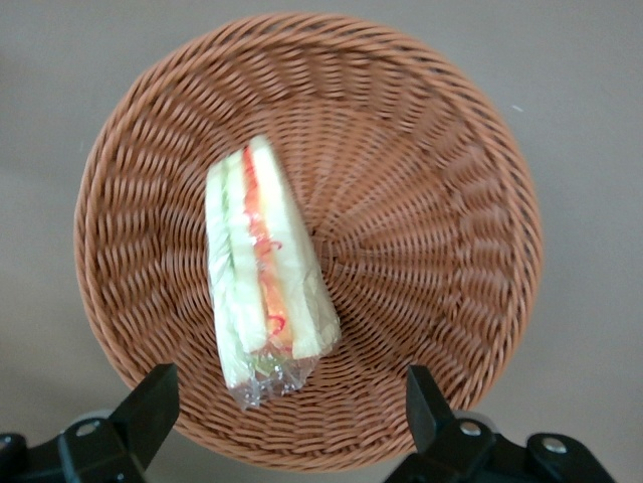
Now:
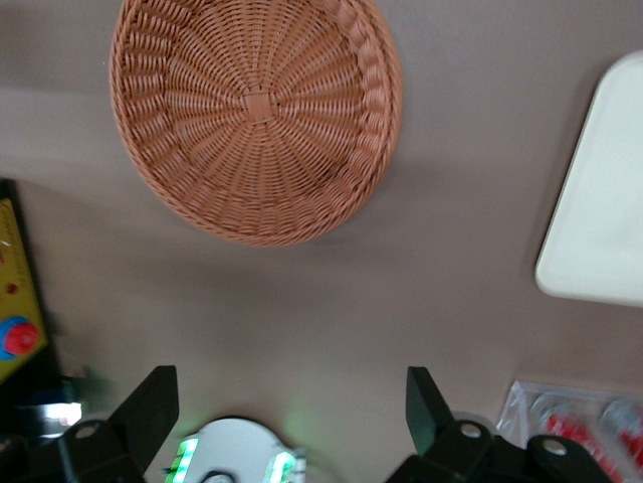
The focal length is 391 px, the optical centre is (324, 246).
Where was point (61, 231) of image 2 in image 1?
out of view
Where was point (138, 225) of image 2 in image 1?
[63, 381]
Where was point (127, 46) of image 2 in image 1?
[127, 138]
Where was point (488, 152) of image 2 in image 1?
[604, 370]
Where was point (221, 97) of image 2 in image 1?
hidden
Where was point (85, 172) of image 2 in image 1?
[0, 289]
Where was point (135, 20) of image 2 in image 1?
[152, 105]
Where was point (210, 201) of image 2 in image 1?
[193, 376]
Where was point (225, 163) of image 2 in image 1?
hidden
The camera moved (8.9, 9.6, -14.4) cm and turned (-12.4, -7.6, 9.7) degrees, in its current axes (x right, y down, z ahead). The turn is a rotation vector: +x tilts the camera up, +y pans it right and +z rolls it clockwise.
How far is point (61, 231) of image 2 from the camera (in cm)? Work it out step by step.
Match in image 1: out of view, so can't triangulate
Depth by eye ~ 52.8 cm
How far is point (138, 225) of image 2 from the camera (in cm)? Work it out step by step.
Match in image 1: (63, 381)
Lens distortion: small
Without the rotation = (63, 381) rotated by (12.4, 7.6, -9.7) degrees = (160, 318)
Shift in y = 318 - 225 = 93 px
Pixels from centre = 318 - 246 = 72 px
Depth = (focal length * move down - pixels from centre * move ahead) / shift = (391 * 9.6 - 72 * (-14.4)) / 93 = (3753.6 - (-1036.8)) / 93 = 4790.4 / 93 = 51.5 cm
